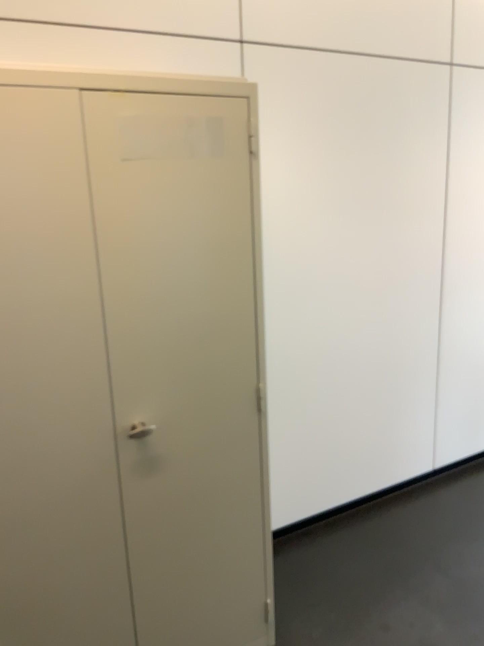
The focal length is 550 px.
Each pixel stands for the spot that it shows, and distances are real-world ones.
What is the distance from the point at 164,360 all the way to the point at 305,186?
1.09m

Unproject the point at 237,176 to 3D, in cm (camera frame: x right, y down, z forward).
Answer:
(-1, -40, 157)

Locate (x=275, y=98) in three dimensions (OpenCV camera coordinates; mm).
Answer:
(132, -850, 2137)

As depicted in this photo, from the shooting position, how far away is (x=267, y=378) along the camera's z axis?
7.72ft

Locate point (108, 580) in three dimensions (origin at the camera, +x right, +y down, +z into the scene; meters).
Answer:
(-0.39, 0.78, 1.61)

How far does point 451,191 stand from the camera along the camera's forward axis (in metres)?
2.70

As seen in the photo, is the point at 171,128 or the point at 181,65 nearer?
the point at 171,128

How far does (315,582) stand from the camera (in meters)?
2.26

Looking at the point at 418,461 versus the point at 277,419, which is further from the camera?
the point at 418,461

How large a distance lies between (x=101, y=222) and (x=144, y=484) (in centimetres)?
76

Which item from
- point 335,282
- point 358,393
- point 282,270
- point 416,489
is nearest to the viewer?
point 282,270

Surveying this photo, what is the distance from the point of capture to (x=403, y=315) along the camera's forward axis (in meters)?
2.71

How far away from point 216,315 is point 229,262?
161 mm

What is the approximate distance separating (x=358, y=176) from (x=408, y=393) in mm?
1150

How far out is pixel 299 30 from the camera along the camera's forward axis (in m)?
2.15

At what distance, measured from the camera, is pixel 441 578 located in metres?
2.26

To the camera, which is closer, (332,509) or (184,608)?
(184,608)

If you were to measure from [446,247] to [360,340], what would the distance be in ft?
2.23

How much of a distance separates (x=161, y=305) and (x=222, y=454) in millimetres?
526

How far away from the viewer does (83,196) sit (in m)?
1.37

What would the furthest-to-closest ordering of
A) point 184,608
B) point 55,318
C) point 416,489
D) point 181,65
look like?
point 416,489 → point 181,65 → point 184,608 → point 55,318

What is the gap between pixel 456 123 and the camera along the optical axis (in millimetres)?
2643

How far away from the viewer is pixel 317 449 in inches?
102
